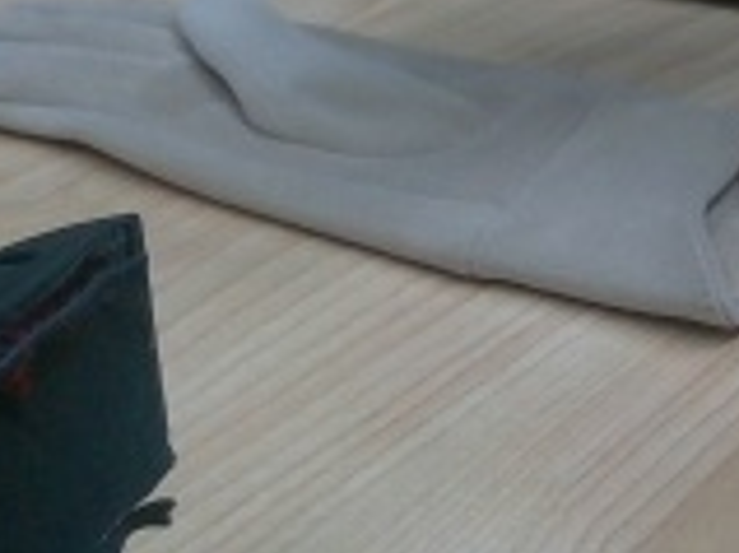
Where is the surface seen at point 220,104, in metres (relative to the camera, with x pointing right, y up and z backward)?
(-0.040, 0.049, -0.295)

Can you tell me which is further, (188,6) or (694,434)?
(188,6)

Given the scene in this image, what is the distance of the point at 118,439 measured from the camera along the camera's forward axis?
0.300 ft

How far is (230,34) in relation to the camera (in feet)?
0.981

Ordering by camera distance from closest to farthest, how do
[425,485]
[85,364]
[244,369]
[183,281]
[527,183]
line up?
[85,364], [425,485], [244,369], [183,281], [527,183]

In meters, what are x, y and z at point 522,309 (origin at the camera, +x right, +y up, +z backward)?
(0.032, -0.007, -0.210)

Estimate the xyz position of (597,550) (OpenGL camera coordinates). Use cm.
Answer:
(3.6, -4.4, -15.8)

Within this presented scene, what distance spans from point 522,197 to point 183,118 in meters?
0.102

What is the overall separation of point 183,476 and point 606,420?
74mm

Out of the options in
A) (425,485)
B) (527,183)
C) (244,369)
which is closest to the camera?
(425,485)

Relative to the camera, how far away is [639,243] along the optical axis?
0.732ft

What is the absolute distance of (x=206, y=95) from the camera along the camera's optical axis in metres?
0.300

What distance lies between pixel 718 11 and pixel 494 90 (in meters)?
0.101

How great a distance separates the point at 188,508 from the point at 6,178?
0.127 metres

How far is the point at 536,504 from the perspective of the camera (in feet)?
0.549

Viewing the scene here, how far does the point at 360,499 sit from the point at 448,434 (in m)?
0.020

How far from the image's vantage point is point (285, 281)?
224 millimetres

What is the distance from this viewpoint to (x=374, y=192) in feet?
0.818

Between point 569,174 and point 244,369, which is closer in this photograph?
point 244,369

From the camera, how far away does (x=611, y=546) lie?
0.520 feet

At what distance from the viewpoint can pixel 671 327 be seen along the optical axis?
20.0 centimetres

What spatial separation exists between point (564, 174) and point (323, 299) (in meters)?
0.074
